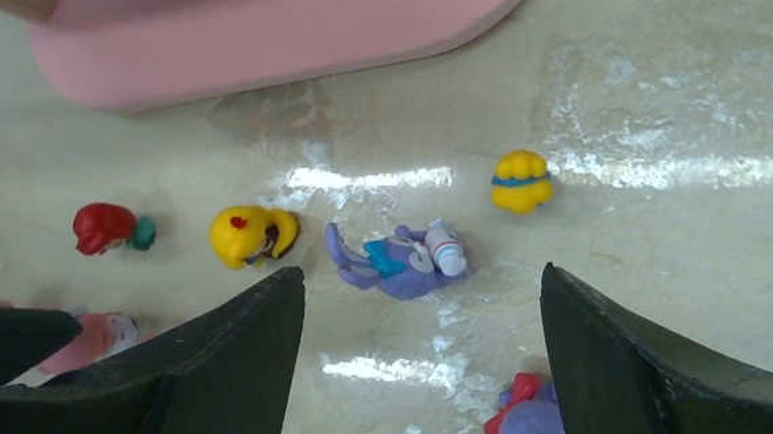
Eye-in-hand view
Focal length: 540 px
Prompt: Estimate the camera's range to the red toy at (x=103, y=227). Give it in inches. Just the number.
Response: 13.5

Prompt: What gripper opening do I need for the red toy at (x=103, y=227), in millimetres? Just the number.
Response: 29

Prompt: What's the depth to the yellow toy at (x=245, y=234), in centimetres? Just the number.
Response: 29.8

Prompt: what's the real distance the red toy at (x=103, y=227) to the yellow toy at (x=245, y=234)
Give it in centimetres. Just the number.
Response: 11.7

